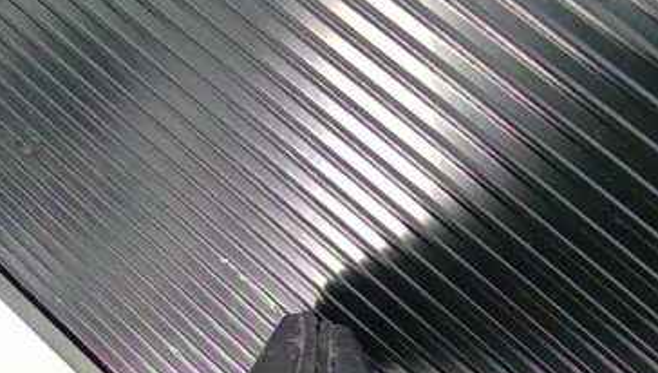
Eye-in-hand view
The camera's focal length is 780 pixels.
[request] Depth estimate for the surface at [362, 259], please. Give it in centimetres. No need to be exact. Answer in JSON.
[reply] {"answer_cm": 15}
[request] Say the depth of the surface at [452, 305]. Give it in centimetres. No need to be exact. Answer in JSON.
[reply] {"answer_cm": 14}
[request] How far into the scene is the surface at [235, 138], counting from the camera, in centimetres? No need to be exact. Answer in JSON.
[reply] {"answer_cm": 15}
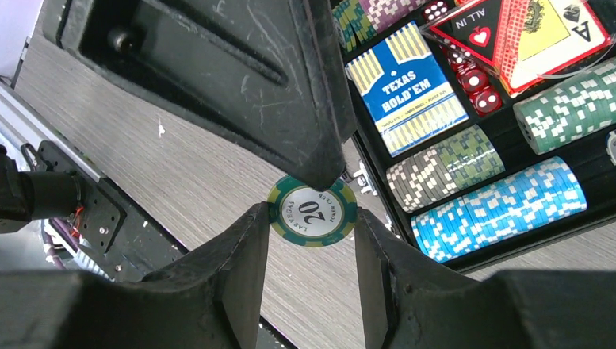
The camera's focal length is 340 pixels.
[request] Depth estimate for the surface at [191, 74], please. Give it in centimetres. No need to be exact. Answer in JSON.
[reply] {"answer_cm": 10}
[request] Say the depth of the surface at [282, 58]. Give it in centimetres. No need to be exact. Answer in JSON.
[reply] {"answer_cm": 10}
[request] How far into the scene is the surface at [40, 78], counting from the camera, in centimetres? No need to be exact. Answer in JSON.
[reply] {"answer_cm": 53}
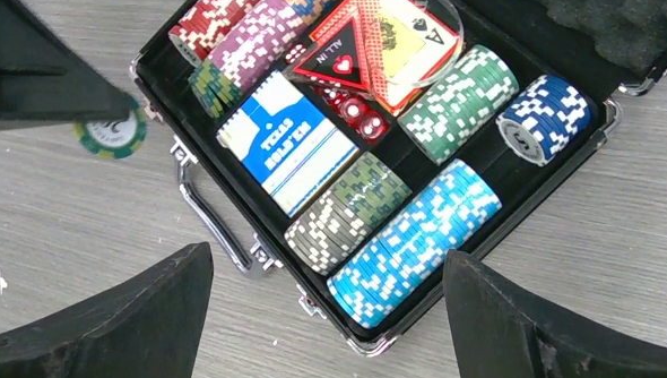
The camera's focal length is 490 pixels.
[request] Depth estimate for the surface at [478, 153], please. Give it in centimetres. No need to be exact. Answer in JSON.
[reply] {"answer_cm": 31}
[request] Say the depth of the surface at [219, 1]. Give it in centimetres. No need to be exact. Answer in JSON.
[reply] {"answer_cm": 36}
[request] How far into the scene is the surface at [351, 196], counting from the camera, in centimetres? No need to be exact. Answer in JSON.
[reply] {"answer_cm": 30}
